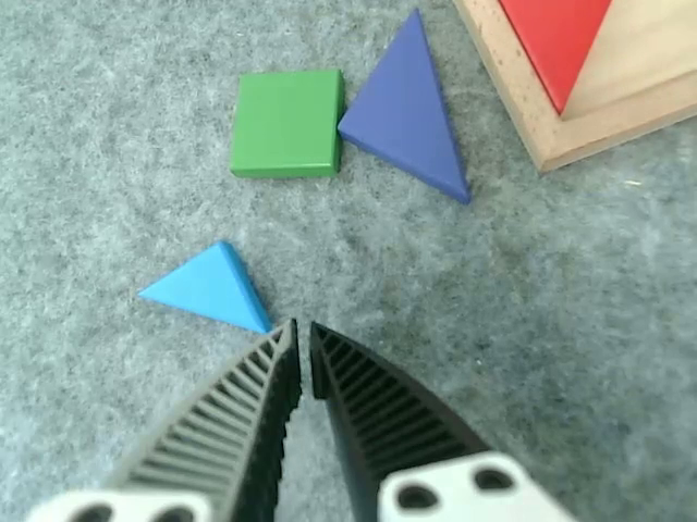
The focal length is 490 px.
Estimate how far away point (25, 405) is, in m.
0.162
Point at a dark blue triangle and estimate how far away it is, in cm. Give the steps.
Pixel: (408, 109)
Edge pixels: (340, 135), (445, 105)
Size in pixels = sqrt((445 - 340)**2 + (135 - 105)**2) = 109 px
Actual size ~ 3.3 cm
Depth = focal length * actual size / size in pixels = 490 * 3.3 / 109 = 14.8 cm
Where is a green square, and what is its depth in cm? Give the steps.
Pixel: (285, 122)
Edge pixels: (287, 72), (287, 177)
Size in pixels = 177 - 72 = 105 px
Actual size ~ 3.6 cm
Depth = focal length * actual size / size in pixels = 490 * 3.6 / 105 = 16.8 cm
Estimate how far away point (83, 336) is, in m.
0.163
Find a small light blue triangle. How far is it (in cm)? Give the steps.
Pixel: (208, 287)
Edge pixels: (203, 315), (225, 242)
Size in pixels = sqrt((225 - 203)**2 + (315 - 242)**2) = 76 px
Actual size ~ 2.3 cm
Depth = focal length * actual size / size in pixels = 490 * 2.3 / 76 = 14.8 cm
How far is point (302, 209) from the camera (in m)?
0.160
